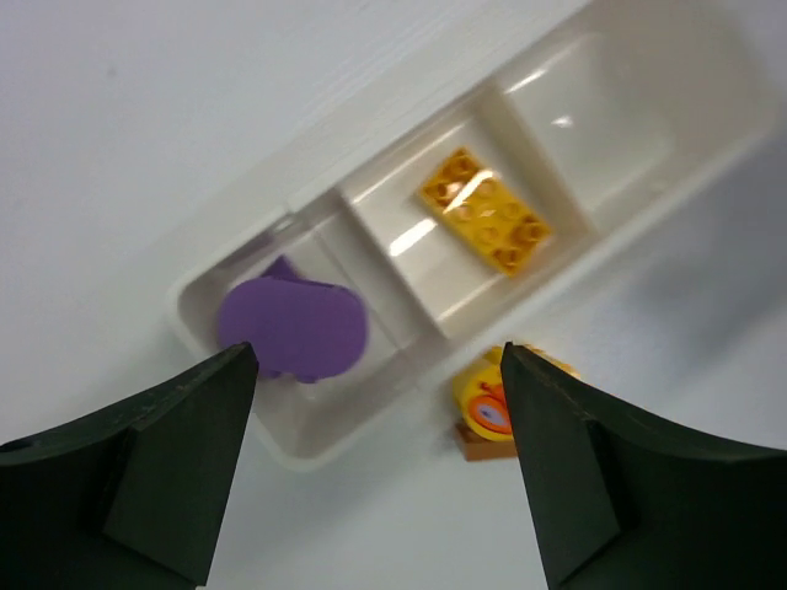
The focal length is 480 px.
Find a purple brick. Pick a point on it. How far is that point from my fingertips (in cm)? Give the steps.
Where the fingertips would meet: at (376, 355), depth: about 14.9 cm
Purple brick: at (293, 326), depth: about 19.9 cm
Ahead = object depth - fingertip depth = 19.9 - 14.9 = 5.0 cm
Right of the fingertips: about -3.7 cm
Down from the fingertips: about -0.6 cm
Straight-line distance = sqrt(ahead^2 + right^2 + down^2) = sqrt(5.0^2 + (-3.7)^2 + (-0.6)^2) = 6.2 cm
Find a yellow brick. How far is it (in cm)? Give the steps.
Position in the image: (482, 225)
Edges: (436, 170), (531, 256)
Span in pixels = sqrt((531 - 436)^2 + (256 - 170)^2) = 128 px
Real span: about 6.3 cm
Distance = focal length * real span / span in pixels = 480 * 6.3 / 128 = 23.6 cm
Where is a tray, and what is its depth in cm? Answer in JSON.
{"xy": [615, 123], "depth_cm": 26.0}
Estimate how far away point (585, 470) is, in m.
0.085
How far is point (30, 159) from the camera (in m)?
0.240
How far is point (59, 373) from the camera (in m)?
0.249
